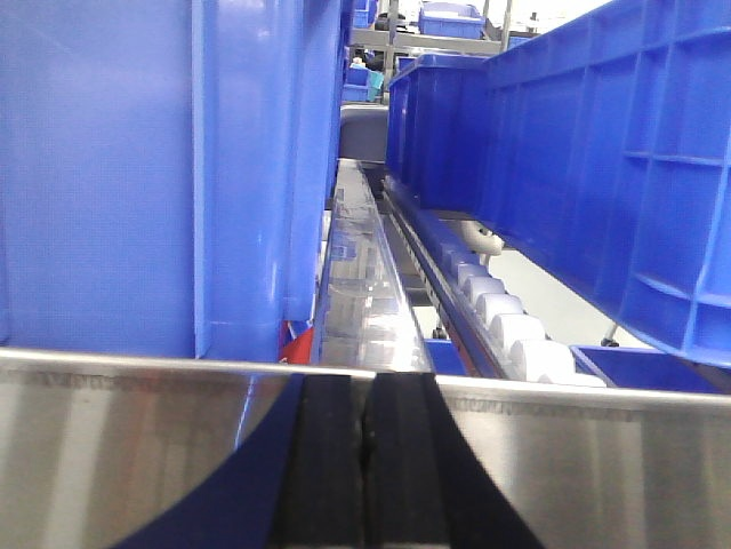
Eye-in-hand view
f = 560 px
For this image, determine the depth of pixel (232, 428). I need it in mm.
The depth is 183 mm.

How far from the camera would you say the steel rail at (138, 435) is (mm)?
181 mm or so.

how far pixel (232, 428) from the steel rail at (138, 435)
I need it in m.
I'd say 0.029 m.

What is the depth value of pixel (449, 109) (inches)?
Looks like 23.7 in.

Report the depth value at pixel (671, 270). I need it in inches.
Around 10.0 in.

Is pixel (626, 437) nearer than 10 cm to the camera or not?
No

